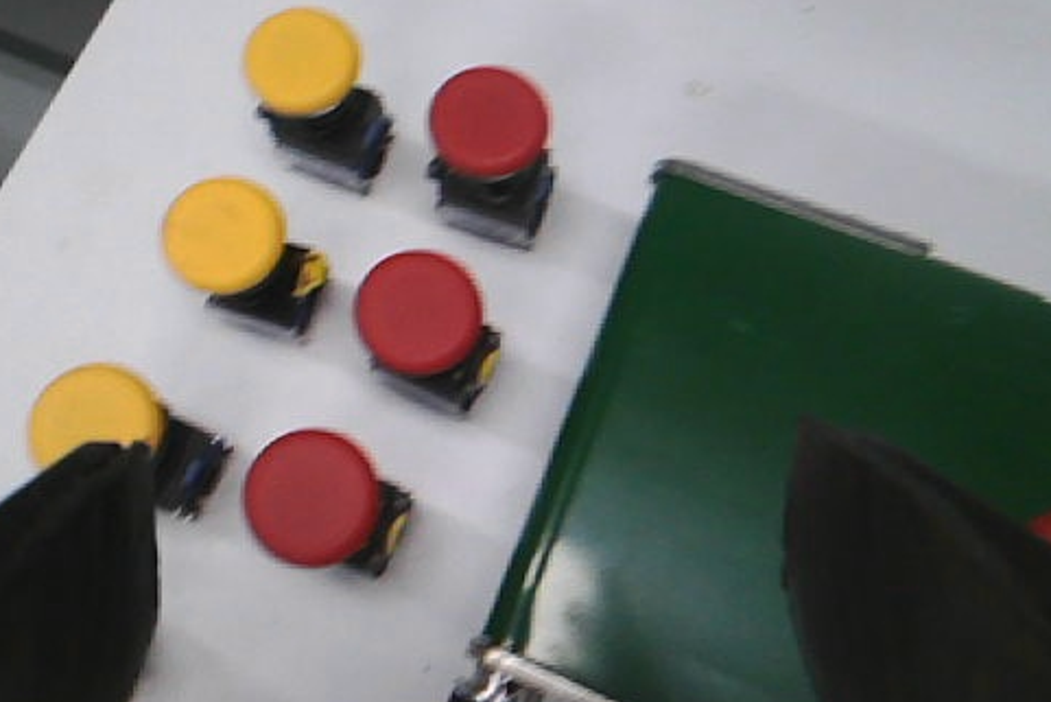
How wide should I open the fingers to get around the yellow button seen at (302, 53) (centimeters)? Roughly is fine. 4 cm.
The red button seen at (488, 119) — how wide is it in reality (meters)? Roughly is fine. 0.04 m.
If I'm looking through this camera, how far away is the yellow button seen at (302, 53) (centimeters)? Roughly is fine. 34 cm.
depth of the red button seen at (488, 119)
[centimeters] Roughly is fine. 33 cm.
